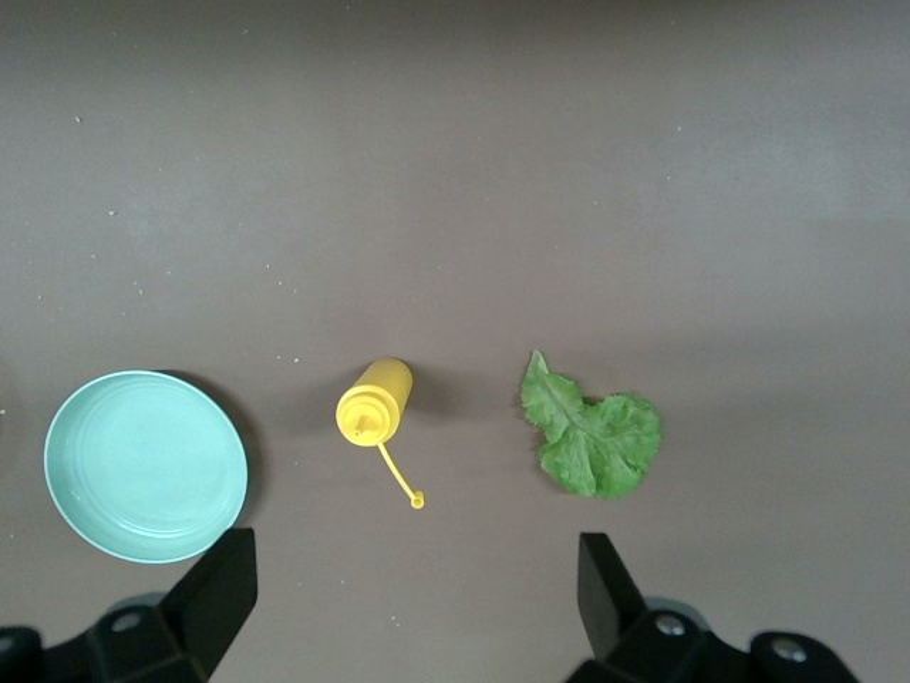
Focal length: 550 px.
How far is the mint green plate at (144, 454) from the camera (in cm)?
57.1
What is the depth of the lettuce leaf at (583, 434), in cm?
56.6
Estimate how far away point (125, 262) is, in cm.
52.9
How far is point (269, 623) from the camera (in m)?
0.589
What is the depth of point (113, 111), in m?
0.508
